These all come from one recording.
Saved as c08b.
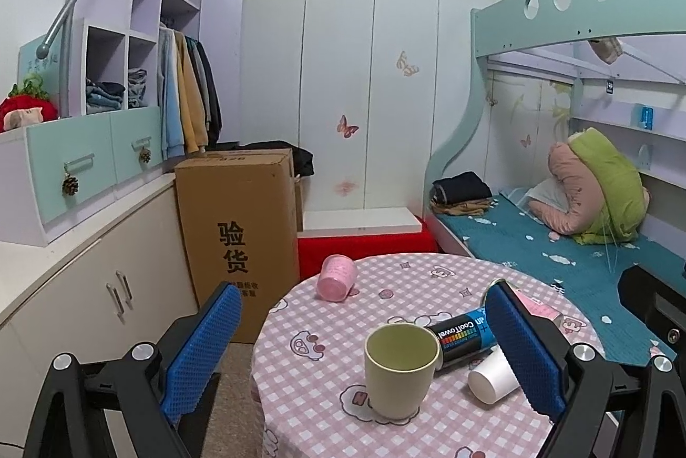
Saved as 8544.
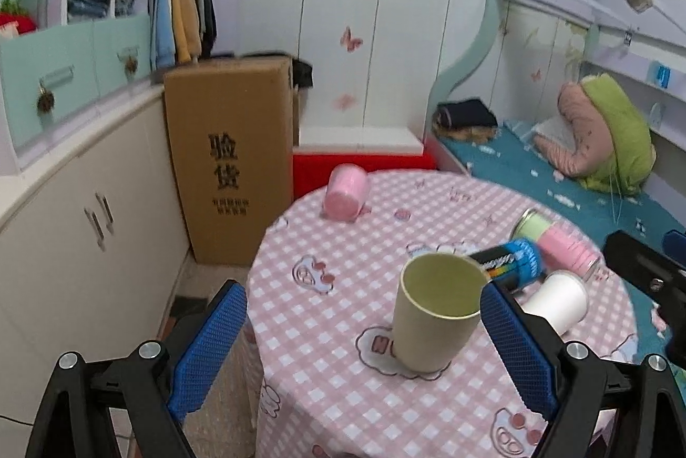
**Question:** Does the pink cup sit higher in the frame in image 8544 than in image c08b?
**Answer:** yes

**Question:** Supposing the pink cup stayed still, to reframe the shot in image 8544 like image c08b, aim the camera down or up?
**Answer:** up

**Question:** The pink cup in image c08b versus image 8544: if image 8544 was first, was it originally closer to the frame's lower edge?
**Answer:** no

